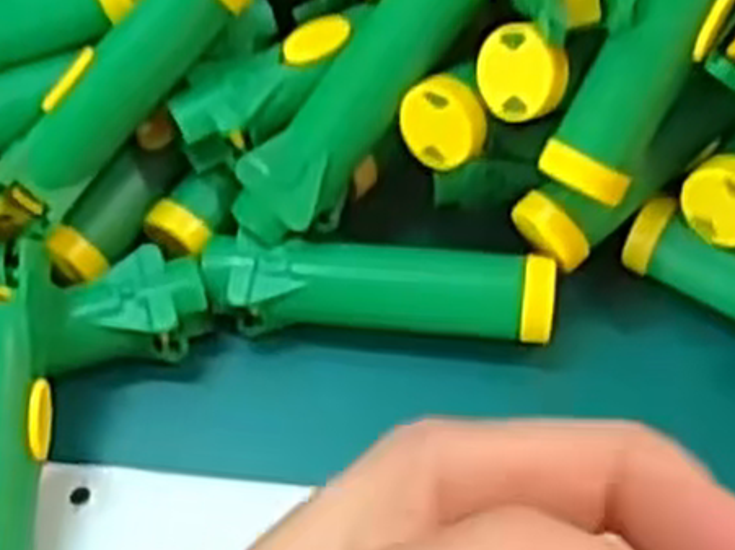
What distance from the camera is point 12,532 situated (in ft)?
0.860

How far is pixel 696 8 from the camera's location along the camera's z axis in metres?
0.258

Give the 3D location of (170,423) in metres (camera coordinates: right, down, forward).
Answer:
(-0.048, 0.036, 0.305)

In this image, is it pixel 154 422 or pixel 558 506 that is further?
pixel 154 422

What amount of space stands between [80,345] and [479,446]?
13.4 cm

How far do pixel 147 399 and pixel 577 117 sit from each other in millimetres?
120

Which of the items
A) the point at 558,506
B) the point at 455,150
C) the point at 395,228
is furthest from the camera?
the point at 395,228

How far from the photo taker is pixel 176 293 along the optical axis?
0.942 feet

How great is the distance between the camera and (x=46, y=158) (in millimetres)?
285

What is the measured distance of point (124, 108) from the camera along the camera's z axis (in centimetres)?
28.8

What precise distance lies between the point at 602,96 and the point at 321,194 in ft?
0.222

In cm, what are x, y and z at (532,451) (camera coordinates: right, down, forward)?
(2.3, 2.4, 17.3)

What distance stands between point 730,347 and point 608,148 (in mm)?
61

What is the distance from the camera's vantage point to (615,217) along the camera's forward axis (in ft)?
0.947

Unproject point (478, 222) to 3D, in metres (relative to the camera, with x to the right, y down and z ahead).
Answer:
(0.027, -0.013, 0.312)

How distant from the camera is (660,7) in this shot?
258 mm

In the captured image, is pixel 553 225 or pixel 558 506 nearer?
pixel 558 506

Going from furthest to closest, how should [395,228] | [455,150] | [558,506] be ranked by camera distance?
[395,228], [455,150], [558,506]

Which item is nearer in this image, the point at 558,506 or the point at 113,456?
the point at 558,506

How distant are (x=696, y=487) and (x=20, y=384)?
0.151 meters

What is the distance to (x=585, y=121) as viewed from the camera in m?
0.266

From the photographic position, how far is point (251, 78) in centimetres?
29.3

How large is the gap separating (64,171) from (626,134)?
0.409ft
